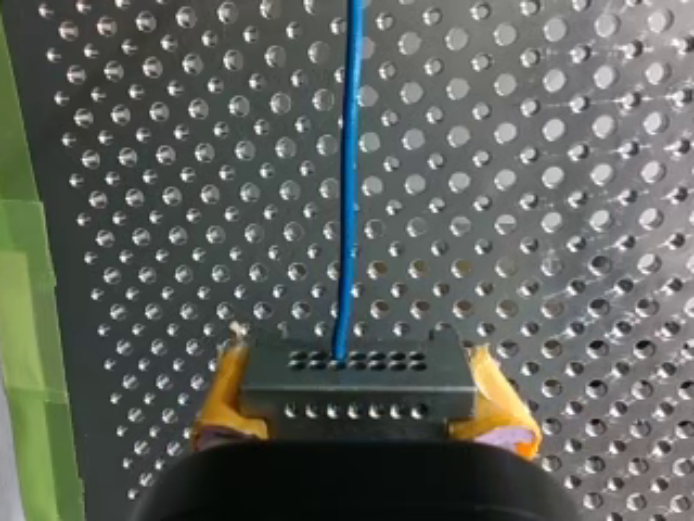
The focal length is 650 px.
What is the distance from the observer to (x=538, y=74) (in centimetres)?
27.8

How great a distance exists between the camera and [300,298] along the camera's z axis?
1.063ft

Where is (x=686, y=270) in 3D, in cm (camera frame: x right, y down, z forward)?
(14.8, 0.4, 28.6)

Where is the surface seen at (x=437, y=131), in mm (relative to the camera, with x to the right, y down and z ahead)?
(40, -57, 291)

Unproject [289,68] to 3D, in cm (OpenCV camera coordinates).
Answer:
(-2.6, -8.6, 29.7)

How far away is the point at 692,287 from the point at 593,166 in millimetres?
70

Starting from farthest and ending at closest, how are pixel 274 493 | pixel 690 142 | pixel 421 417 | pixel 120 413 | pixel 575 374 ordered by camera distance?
pixel 120 413, pixel 575 374, pixel 690 142, pixel 421 417, pixel 274 493

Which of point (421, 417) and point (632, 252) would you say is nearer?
point (421, 417)

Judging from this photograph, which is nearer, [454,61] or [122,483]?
[454,61]

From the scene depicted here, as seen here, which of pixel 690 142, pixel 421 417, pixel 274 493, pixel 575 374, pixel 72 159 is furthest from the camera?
pixel 72 159

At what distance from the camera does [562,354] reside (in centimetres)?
30.6

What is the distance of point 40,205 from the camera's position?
1.112 ft

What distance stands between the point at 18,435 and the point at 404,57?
0.303 m

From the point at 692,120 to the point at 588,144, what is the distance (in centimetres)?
4.1

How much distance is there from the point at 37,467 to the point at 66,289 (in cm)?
11.7

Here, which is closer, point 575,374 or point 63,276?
point 575,374

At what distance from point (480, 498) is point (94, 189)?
29.8cm

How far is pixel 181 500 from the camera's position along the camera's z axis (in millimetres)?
79

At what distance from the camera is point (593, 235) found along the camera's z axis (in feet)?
0.951

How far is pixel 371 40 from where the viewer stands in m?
0.287

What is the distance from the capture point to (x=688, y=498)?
1.026ft

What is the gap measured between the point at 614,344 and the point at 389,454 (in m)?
0.249

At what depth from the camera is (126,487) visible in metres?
0.375
